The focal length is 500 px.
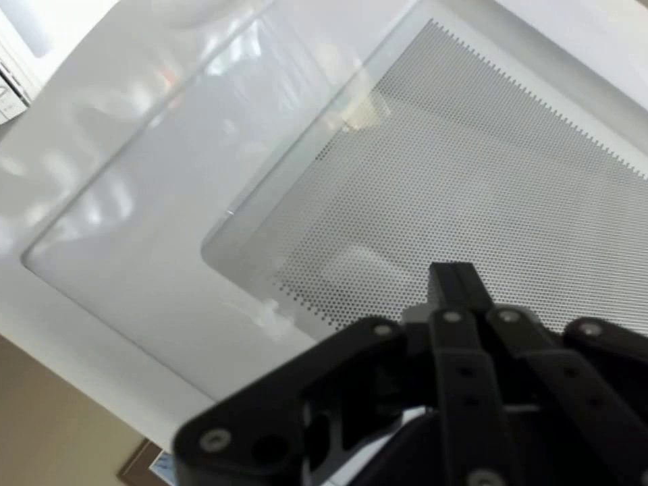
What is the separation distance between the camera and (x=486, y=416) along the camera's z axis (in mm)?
82

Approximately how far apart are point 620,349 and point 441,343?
0.040 metres

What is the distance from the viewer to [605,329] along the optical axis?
114 mm

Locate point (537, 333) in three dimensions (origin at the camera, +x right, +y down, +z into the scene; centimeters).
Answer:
(5.2, 2.2, 11.7)

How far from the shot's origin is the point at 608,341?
0.110 metres

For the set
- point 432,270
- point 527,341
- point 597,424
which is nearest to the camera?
point 597,424

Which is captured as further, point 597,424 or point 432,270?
point 432,270

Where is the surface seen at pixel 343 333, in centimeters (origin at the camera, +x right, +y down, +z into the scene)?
(0.5, 2.2, 11.9)

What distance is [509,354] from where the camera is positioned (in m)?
0.109

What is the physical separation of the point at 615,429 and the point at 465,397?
0.024 m

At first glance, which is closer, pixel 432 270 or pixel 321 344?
pixel 321 344

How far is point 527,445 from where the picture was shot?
0.276 ft

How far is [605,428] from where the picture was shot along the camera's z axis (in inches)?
3.04

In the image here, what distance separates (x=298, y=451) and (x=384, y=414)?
0.133ft

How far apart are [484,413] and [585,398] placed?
0.020 metres

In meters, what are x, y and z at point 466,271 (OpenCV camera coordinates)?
(0.046, 0.009, 0.156)

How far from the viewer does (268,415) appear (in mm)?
92

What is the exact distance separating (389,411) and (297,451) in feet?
0.137

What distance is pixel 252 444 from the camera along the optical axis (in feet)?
0.282

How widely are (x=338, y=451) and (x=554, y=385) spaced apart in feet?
0.157

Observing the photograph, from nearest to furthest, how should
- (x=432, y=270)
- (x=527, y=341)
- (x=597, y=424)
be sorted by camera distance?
(x=597, y=424) → (x=527, y=341) → (x=432, y=270)

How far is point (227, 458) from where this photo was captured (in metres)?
0.083
